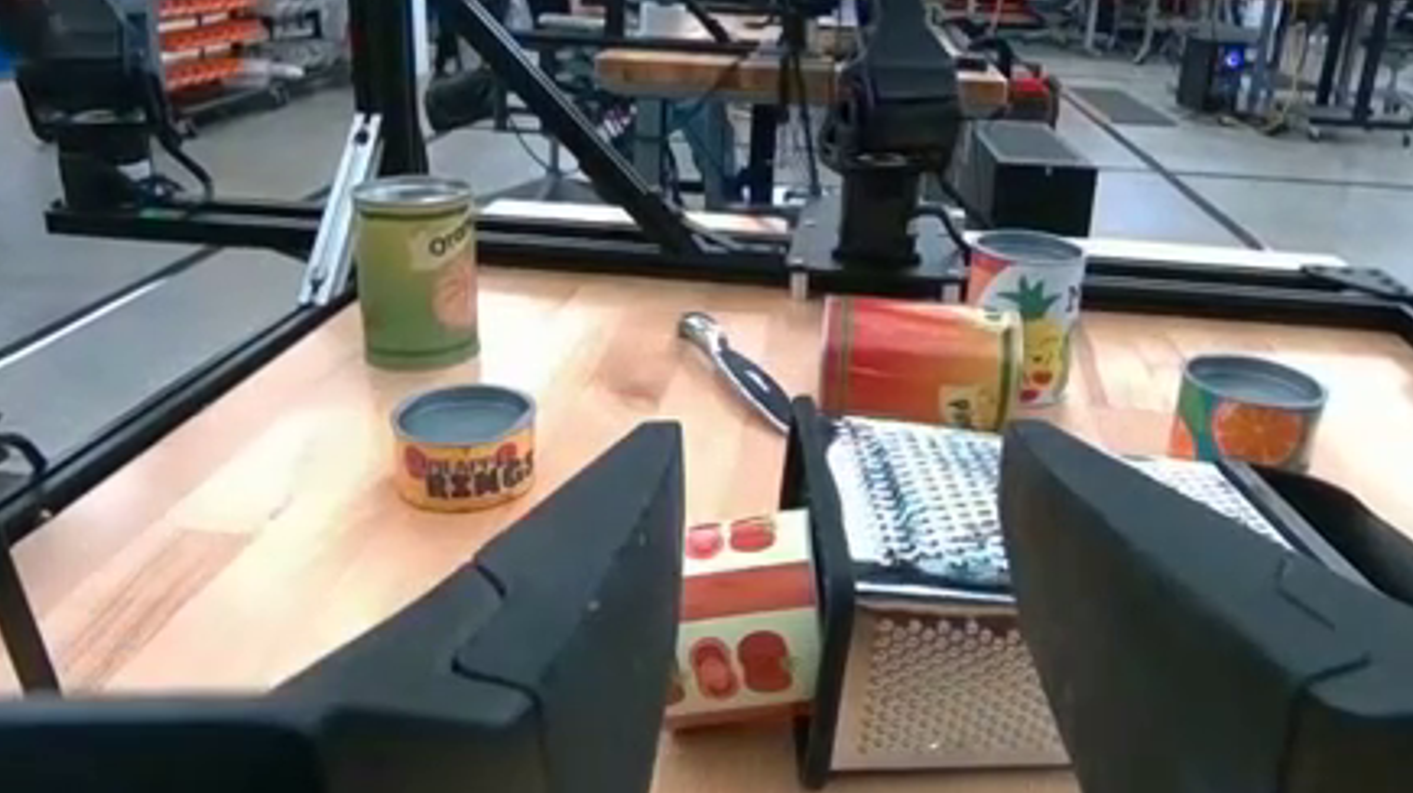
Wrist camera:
would the green can at x=414, y=206 be more than 3 cm across
Answer yes or no.

Yes.

Find the distance between the green can at x=414, y=206 and the camera.

57.2 cm.

real length of the green can at x=414, y=206?

10.9 cm.

Camera-to-pineapple can at x=1028, y=277 range?

57.5 cm.

